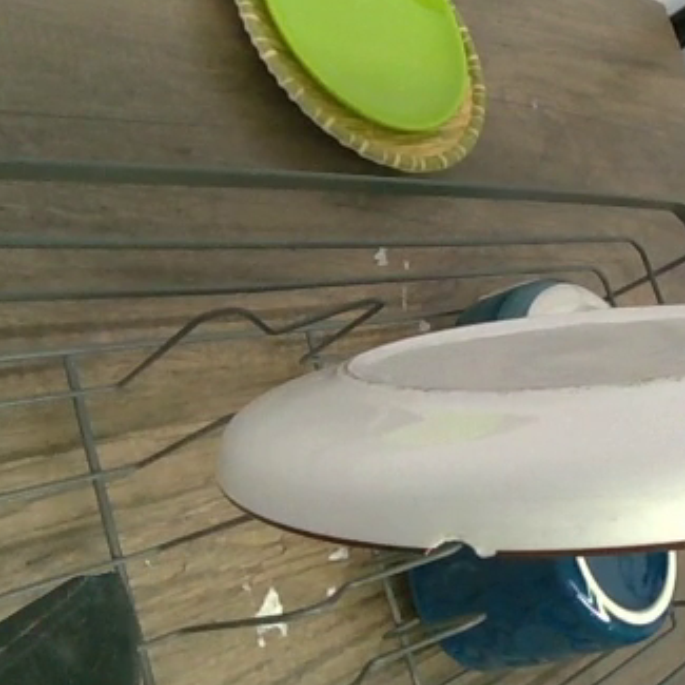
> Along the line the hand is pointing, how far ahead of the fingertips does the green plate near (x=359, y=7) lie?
Close to 43.6 centimeters.
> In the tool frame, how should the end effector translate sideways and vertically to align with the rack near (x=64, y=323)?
It's 15.4 centimeters left and 6.2 centimeters down in the gripper's frame.
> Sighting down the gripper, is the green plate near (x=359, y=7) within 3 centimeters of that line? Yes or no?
No.
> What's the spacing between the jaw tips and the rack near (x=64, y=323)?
26.9 centimeters, roughly.
